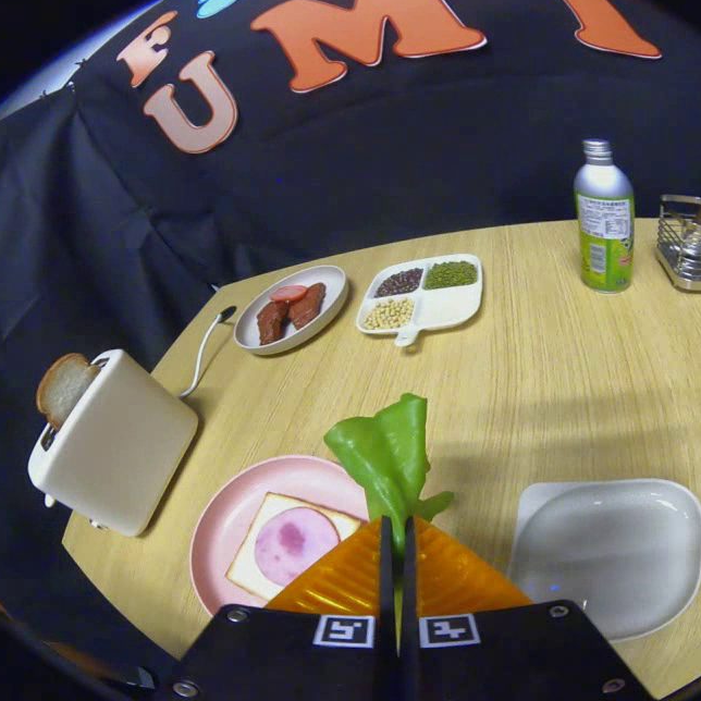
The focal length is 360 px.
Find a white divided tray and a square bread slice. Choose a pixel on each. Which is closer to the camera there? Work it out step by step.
White divided tray: pixel (454, 309), depth: about 40.7 cm
Square bread slice: pixel (250, 570), depth: about 23.3 cm
Compare the depths: 23.3 < 40.7
Answer: square bread slice
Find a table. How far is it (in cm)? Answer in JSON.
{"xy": [617, 383], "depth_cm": 27.4}
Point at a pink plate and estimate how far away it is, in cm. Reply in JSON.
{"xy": [221, 536], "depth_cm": 27.7}
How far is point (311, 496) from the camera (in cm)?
29.0
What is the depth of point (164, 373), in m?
0.604
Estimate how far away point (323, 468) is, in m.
0.289
